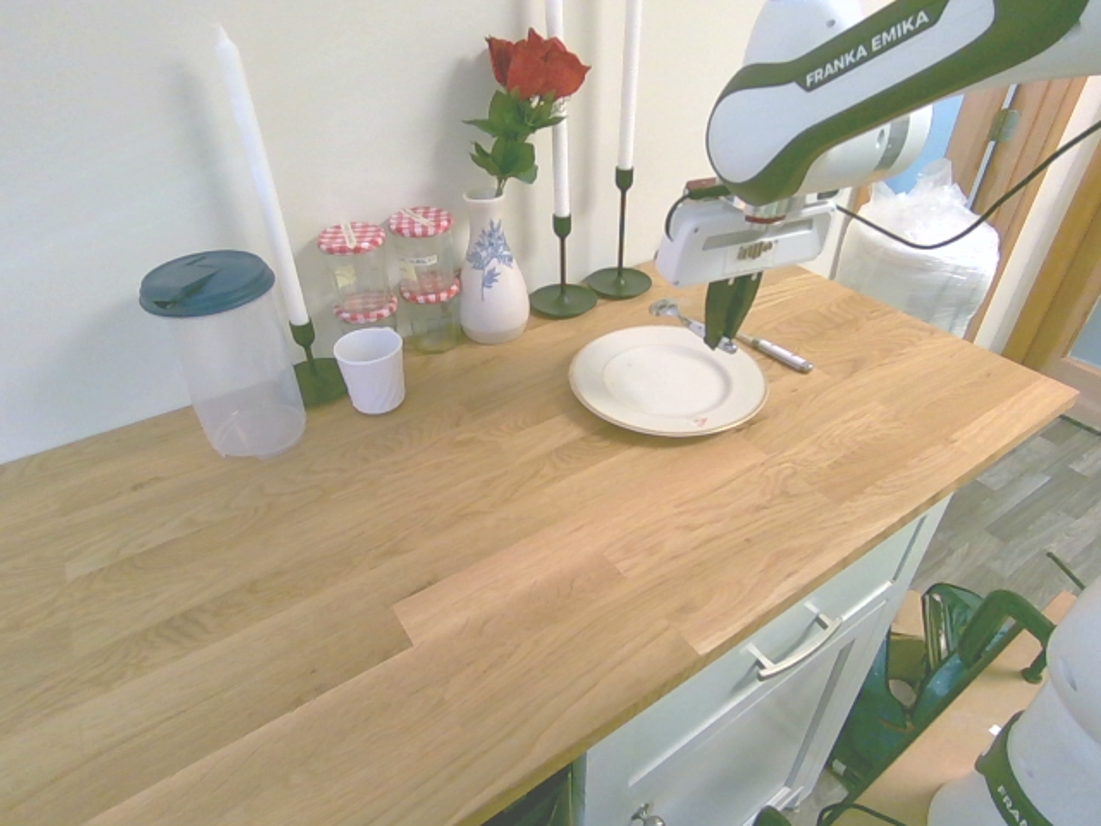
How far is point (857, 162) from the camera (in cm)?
50.3
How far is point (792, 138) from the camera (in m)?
0.459
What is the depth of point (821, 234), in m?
0.710
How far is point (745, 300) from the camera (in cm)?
73.6
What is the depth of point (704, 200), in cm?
63.8
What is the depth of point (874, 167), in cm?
51.7
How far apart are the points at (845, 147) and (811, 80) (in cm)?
7.1
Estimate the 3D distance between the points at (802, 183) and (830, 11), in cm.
14.8
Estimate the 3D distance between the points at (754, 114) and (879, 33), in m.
0.093
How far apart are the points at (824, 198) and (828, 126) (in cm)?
24.1
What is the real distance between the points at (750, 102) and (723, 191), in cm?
16.4
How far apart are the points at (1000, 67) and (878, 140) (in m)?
0.138
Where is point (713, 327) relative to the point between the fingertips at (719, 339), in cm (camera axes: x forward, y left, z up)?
-1.8, 1.2, 1.2
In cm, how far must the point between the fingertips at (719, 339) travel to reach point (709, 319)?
3.2
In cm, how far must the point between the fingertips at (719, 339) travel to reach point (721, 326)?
3.3
